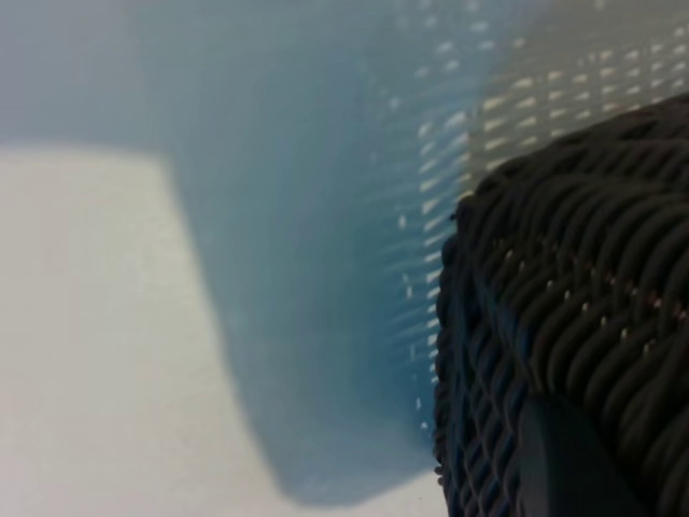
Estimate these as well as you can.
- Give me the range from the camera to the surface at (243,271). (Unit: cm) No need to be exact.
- The surface at (243,271) sits about 15 centimetres away.
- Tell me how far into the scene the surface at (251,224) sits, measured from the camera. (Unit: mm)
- Depth: 140 millimetres.
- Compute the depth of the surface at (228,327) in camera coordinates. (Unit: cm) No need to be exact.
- 15 centimetres, roughly.
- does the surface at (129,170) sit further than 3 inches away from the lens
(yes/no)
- Yes
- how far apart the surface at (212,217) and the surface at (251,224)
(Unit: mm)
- They're about 10 millimetres apart.
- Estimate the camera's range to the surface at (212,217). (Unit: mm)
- 134 millimetres or so.
